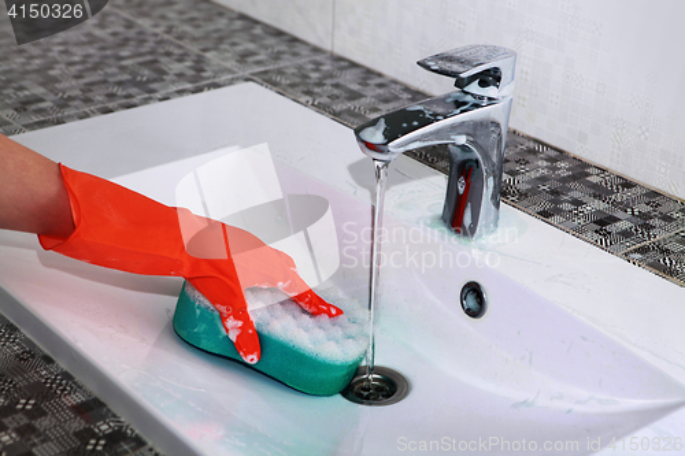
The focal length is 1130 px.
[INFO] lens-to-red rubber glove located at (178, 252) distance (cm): 85.6
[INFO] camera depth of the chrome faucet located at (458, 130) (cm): 84.6
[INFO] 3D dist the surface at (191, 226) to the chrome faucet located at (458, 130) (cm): 21.9
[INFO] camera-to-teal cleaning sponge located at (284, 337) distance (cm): 82.7
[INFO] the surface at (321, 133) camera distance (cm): 110.7
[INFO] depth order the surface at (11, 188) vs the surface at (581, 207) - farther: surface at (581, 207)
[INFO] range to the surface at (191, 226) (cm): 88.3
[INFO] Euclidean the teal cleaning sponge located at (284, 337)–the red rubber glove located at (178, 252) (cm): 10.6
